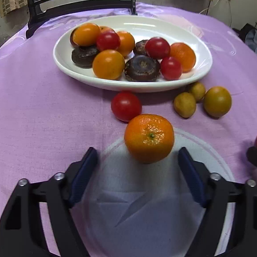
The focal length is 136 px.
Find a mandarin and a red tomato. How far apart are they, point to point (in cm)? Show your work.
Mandarin: at (149, 138), depth ≈ 10.3 cm
Red tomato: at (125, 106), depth ≈ 12.4 cm
Gap across the image ≈ 3.2 cm
Depth gap = 12.4 - 10.3 = 2.1 cm
Straight-line distance = √(gap across the image² + depth gap²) = √(3.2² + 2.1²) = 3.8 cm
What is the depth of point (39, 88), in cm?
15.6
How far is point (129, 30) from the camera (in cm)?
25.0
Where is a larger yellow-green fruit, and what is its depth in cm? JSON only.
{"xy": [217, 101], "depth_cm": 13.2}
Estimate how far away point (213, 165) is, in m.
0.120
